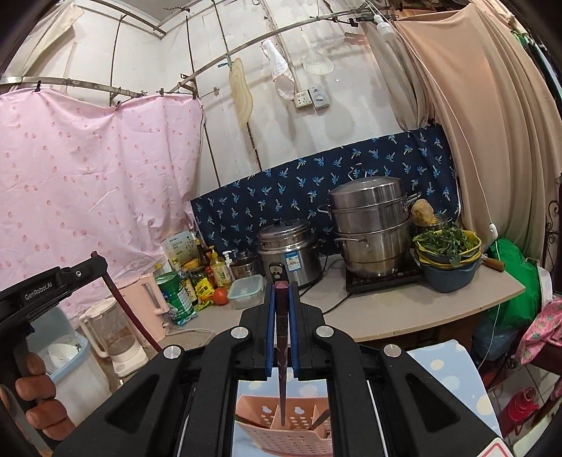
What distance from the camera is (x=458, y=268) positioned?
47.1 centimetres

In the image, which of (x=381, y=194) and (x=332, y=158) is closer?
(x=381, y=194)

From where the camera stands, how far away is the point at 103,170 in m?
0.684

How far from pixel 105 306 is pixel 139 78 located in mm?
1386

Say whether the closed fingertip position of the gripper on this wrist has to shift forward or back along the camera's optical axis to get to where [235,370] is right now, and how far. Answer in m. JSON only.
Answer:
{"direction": "back", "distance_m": 0.067}

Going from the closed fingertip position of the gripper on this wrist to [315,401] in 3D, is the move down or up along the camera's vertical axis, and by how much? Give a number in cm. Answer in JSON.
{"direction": "down", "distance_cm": 21.7}

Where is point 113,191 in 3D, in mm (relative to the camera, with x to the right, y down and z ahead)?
(-749, -201, 739)

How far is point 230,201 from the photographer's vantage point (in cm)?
117.1

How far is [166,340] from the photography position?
650mm

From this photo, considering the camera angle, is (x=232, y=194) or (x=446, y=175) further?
(x=232, y=194)

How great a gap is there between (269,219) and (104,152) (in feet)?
3.029

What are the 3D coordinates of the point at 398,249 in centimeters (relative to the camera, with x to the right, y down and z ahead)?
(38.8, 4.3, 65.6)

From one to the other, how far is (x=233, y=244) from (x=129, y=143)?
2.756 feet

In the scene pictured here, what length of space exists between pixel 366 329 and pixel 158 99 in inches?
55.85

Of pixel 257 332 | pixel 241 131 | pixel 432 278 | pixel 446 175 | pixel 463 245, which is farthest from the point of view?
pixel 241 131

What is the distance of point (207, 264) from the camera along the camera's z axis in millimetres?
1104

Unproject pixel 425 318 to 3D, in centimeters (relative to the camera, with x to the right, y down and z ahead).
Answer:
(39.4, 22.6, 47.2)

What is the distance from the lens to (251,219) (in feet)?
3.847

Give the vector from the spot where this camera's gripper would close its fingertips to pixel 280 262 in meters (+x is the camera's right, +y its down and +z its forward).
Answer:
(-0.009, 0.067, 0.718)

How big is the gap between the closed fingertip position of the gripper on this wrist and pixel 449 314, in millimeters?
584

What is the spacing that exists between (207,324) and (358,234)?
65.3cm

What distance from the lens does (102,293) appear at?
0.610 metres

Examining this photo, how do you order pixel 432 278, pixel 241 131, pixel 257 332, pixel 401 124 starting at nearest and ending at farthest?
1. pixel 257 332
2. pixel 432 278
3. pixel 401 124
4. pixel 241 131

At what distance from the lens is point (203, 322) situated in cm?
80.1

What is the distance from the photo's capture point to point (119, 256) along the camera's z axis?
730mm

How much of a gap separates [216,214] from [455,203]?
1259 millimetres
